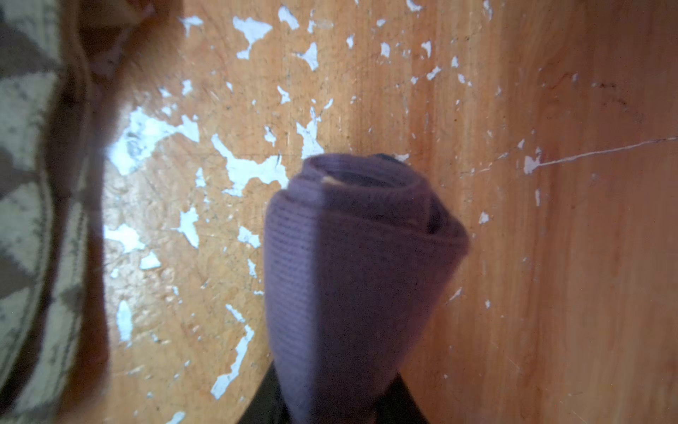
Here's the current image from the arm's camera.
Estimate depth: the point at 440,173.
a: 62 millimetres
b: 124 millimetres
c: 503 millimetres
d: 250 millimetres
b: 124 millimetres
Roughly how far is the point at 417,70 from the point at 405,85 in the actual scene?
9 millimetres
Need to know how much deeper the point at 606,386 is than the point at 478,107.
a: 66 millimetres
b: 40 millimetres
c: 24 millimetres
a: 66 millimetres
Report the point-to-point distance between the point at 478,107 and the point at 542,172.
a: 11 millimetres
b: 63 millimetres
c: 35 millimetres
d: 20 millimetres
b: 63 millimetres
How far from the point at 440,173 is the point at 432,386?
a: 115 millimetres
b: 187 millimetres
a: 115 millimetres
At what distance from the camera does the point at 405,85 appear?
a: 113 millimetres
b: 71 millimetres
a: 113 millimetres
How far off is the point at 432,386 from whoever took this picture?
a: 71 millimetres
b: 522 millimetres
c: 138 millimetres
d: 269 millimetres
c: 138 millimetres
